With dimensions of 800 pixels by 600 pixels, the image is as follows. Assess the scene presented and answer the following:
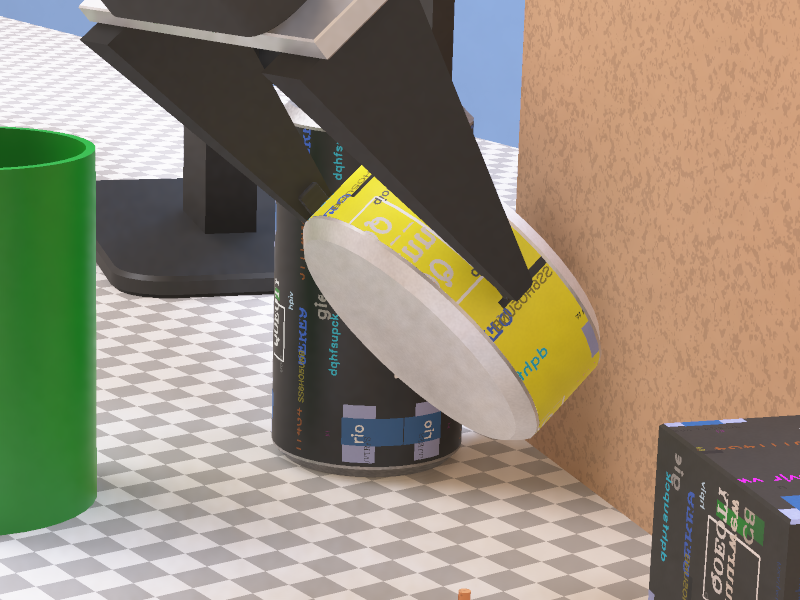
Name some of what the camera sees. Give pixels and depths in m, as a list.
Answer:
- can (452,312): 0.558 m

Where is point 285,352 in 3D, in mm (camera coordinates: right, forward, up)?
(-39, 737, -18)

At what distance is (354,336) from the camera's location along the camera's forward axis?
0.720 meters

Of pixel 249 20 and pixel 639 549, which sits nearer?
pixel 249 20

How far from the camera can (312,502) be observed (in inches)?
27.95

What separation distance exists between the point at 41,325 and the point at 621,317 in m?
0.183

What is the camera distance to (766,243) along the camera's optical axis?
612 millimetres

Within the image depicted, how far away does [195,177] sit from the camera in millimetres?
1059

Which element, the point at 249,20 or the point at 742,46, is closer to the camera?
the point at 249,20

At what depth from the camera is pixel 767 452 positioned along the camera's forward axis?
1.695 ft

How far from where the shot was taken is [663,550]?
0.538 meters

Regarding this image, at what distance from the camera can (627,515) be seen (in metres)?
0.705

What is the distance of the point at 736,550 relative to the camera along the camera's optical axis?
49.7 cm

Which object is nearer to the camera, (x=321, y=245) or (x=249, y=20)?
(x=249, y=20)

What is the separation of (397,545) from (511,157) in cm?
66.4

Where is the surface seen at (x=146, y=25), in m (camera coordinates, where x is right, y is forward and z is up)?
(-0.066, 0.570, 0.071)

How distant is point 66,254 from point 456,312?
0.160 m

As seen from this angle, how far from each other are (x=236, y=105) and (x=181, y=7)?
0.078 m
